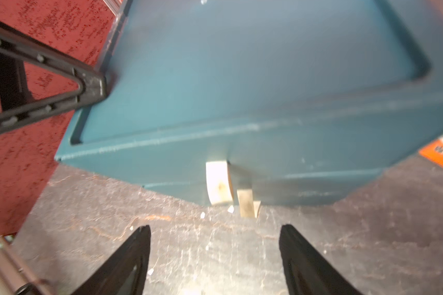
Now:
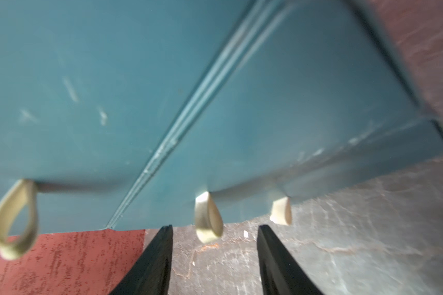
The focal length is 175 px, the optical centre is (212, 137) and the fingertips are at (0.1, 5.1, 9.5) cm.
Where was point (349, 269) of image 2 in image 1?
[270, 247]
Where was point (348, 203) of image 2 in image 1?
[281, 213]
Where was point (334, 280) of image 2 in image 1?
[260, 251]
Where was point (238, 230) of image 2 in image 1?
[195, 210]
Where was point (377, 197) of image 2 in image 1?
[296, 214]
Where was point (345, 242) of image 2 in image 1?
[273, 233]
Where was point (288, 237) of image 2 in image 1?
[238, 224]
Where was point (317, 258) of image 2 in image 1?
[254, 239]
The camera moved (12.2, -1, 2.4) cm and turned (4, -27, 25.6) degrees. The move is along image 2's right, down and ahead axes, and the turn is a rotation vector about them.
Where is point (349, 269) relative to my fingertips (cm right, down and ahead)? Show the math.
Same point in image 1: (270, 247)
Lens distortion: small
Corrected for the turn = (270, 247) rotated by (-4, 27, -25.6) degrees = (475, 242)
Shift in x = 475 - 349 = 126 px
Pixels from centre = 475 - 212 = 263 px
Depth = (focal length × move right - pixels from centre × move ahead) / shift = (175 × 12.2 - 263 × 2.4) / 126 = (2135 - 631.2) / 126 = 1503.8 / 126 = 11.9 cm
Right of the camera ≈ 9.3 cm
Down from the camera ≈ 8.4 cm
From the fingertips = (right, down, depth) - fingertips = (9.3, 8.4, 11.9) - (0.1, 5.1, 9.5) = (9.2, 3.3, 2.4) cm
Would closing now pinch that exact spot? no
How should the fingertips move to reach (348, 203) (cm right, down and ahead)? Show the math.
Same point in image 1: (281, 213)
Lens distortion: small
Corrected for the turn = (281, 213) rotated by (-4, 27, -25.6) degrees = (465, 187)
Shift in x = 465 - 348 = 117 px
Pixels from centre = 465 - 212 = 253 px
Depth = (focal length × move right - pixels from centre × move ahead) / shift = (175 × 12.2 - 253 × 2.4) / 117 = (2135 - 607.2) / 117 = 1527.8 / 117 = 13.1 cm
Right of the camera ≈ 10.2 cm
Down from the camera ≈ 4.7 cm
From the fingertips = (right, down, depth) - fingertips = (10.2, 4.7, 13.1) - (0.1, 5.1, 9.5) = (10.1, -0.4, 3.6) cm
Would closing now pinch that exact spot? no
